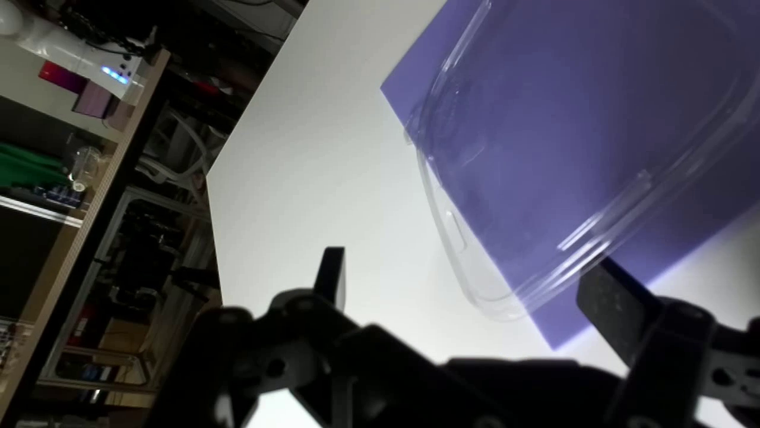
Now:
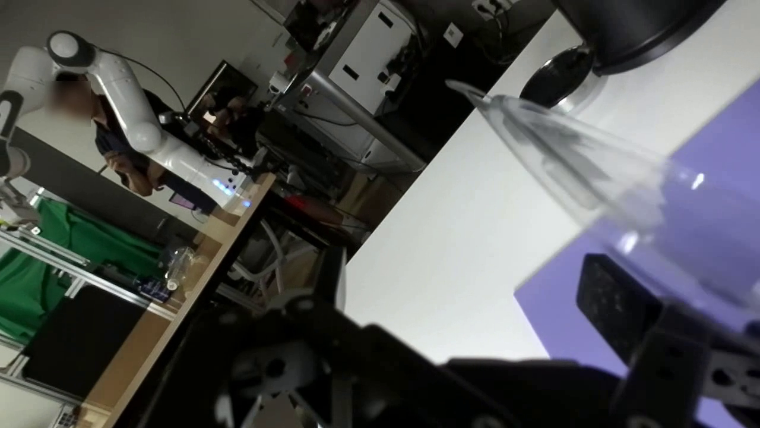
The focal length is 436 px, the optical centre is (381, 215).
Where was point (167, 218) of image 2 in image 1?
[76, 131]
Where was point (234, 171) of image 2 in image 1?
[125, 55]
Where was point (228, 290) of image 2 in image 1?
[160, 198]
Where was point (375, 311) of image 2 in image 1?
[263, 153]
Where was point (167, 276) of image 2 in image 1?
[72, 177]
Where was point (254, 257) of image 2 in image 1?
[177, 156]
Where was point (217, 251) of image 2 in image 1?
[119, 144]
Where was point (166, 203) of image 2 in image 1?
[70, 114]
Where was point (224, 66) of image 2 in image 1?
out of view
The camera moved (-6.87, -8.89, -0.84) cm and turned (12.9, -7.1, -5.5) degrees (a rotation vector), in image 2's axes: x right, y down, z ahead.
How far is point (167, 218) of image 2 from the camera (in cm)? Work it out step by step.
In image 1: (76, 131)
Lens distortion: small
With the camera's turn undone = (76, 131) rotated by (-12.9, 7.1, 5.5) degrees = (160, 209)
Disparity in y = 209 - 218 = -9 px, too small to triangulate
Depth by eye ~ 418.3 cm
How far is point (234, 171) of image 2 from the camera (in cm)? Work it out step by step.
In image 1: (125, 55)
Lens distortion: small
With the camera's turn undone = (125, 55) rotated by (-12.9, 7.1, 5.5) degrees = (215, 147)
Disparity in y = 147 - 171 = -24 px
Pixels from centre = 147 - 215 = -68 px
Depth = (focal length * move down - pixels from centre * move ahead) / disparity = (436 * (-8.89) - (-68) * (-0.84)) / (-24) = (-3876.04 - 57.12) / (-24) = -3933.16 / (-24) = 163.9 cm
